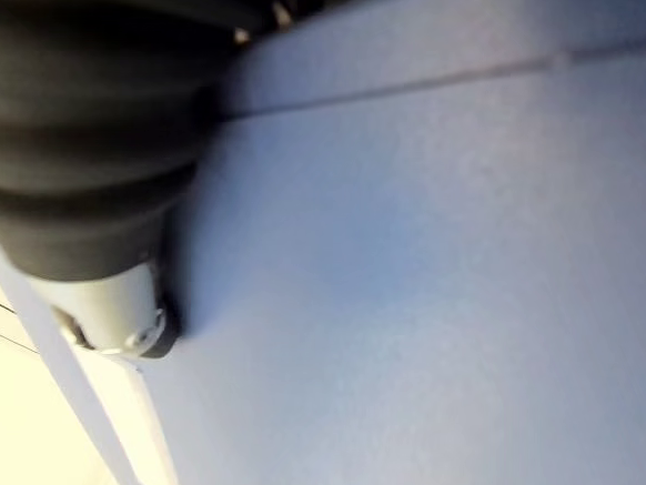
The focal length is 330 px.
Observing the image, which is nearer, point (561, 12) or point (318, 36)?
point (561, 12)

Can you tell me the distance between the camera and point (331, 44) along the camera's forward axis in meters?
0.089

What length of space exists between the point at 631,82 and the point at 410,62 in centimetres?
4.4

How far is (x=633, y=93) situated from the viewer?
0.065m

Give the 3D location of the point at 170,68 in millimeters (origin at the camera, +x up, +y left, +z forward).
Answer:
(47, 41, 93)

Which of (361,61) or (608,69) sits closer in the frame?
(608,69)

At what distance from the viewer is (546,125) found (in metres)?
0.077

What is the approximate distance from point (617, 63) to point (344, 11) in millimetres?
59

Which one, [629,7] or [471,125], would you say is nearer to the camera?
[629,7]

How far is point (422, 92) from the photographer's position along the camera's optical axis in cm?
8.4

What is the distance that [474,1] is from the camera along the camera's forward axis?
7.0 centimetres

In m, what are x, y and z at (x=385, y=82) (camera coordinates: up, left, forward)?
(0.040, -0.016, 0.087)

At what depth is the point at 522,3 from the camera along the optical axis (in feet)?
0.209

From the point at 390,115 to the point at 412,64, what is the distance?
1.3cm

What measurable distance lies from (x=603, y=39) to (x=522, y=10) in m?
0.016

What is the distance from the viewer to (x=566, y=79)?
7.0 centimetres

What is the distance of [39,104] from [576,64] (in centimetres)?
13.2

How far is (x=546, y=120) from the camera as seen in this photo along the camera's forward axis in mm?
76

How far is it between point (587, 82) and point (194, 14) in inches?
3.66

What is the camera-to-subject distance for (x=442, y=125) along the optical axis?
0.086 m

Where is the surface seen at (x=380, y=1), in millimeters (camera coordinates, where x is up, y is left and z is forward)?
(55, -13, 79)
